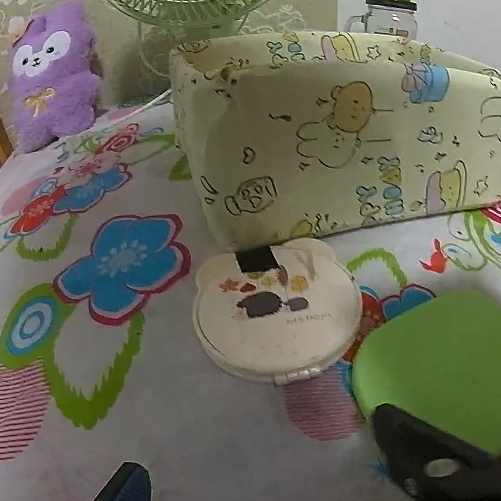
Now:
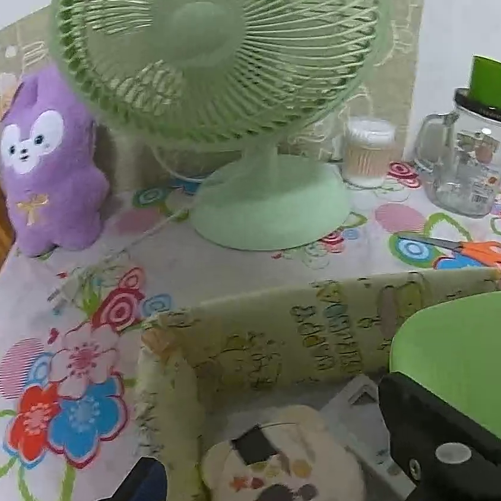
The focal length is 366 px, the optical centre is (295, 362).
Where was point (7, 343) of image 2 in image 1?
[11, 191]
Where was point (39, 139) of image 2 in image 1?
[50, 50]
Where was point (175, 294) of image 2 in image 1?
[167, 127]
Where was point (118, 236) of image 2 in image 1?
[109, 121]
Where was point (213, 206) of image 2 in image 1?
hidden
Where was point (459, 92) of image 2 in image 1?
out of view
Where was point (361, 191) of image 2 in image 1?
hidden
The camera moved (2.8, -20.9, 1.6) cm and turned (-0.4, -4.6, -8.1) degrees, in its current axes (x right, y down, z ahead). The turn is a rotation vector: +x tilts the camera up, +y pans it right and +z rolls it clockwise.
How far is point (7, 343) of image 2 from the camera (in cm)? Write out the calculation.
Same point in image 1: (11, 191)
Lens distortion: too large to triangulate
Estimated depth ≈ 27.8 cm
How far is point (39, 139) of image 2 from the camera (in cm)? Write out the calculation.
Same point in image 1: (50, 50)
Lens distortion: too large to triangulate
Estimated depth ≈ 24.8 cm
